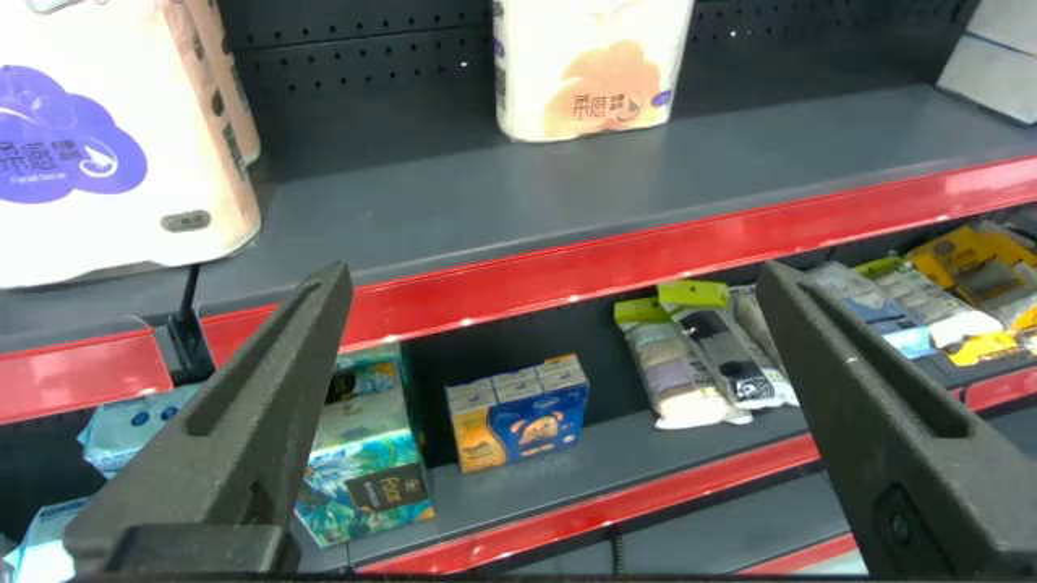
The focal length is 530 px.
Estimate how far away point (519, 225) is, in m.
0.36
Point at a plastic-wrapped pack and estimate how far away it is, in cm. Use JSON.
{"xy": [689, 402], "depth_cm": 71.8}
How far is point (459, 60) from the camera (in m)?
0.56
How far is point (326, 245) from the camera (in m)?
0.35
